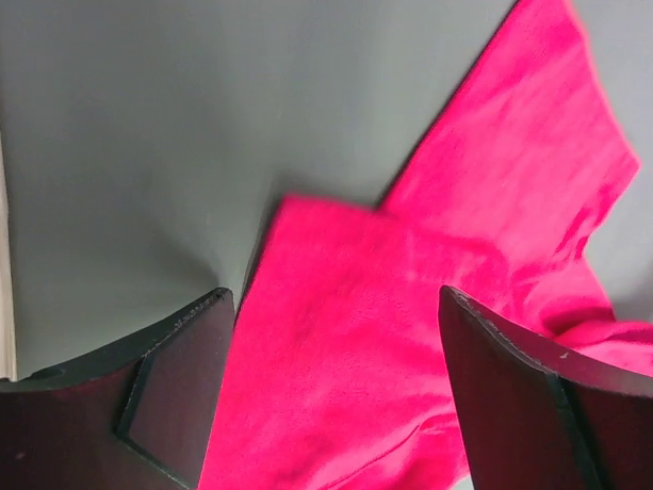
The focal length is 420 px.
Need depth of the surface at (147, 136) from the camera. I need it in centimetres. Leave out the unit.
11.7

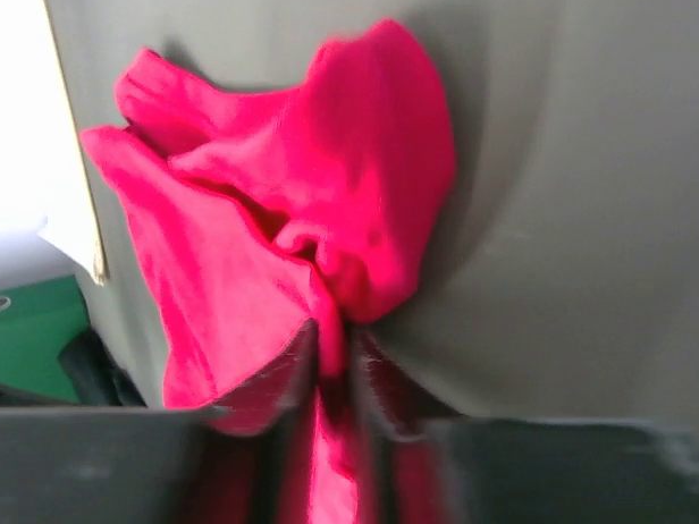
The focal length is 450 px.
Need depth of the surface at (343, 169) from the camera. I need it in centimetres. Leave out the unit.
10.3

